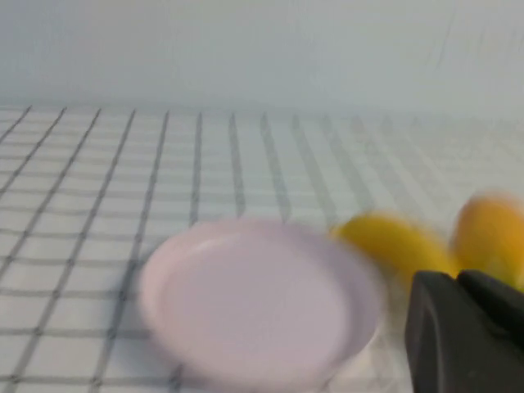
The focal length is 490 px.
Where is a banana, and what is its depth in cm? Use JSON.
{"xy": [390, 241], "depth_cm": 43.7}
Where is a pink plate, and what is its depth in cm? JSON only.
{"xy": [255, 304], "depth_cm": 38.6}
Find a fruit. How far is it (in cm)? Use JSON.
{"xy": [491, 234], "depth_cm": 40.7}
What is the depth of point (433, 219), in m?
0.537
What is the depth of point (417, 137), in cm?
74.4
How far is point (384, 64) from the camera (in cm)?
74.0
